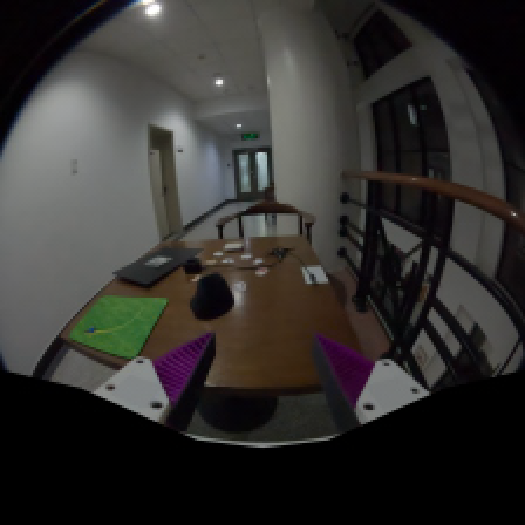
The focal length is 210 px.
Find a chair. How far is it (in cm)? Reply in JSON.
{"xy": [273, 209], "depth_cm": 148.3}
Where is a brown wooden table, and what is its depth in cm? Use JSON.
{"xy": [263, 329], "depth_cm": 37.3}
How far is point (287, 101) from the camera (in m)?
1.325
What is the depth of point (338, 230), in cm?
164.9
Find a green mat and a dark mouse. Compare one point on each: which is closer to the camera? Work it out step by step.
Green mat: at (116, 324), depth: about 36.9 cm
Dark mouse: at (214, 298), depth: about 41.6 cm
Compare the depths: 36.9 < 41.6
Closer to the camera: green mat
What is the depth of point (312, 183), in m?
1.537
